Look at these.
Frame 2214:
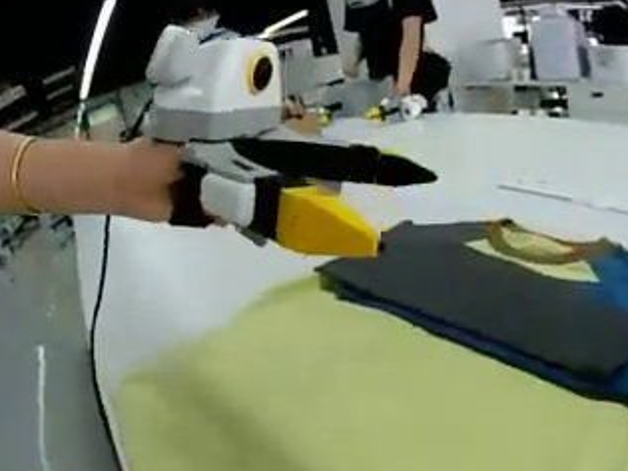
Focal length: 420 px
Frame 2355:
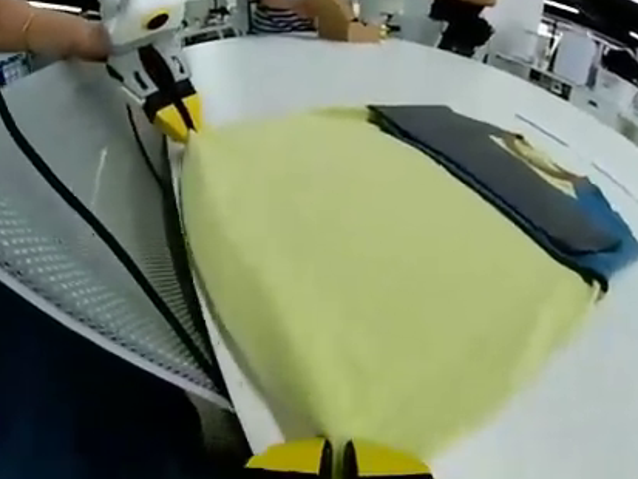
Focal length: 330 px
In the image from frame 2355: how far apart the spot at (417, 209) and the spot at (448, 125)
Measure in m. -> 0.210 metres
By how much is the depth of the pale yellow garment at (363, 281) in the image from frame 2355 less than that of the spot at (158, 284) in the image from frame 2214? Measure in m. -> 0.370 metres
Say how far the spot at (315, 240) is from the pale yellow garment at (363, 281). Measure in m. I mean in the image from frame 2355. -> 0.043 metres
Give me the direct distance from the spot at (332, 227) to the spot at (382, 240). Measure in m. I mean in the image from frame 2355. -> 0.033 metres
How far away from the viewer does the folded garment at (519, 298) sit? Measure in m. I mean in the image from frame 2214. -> 0.310 metres
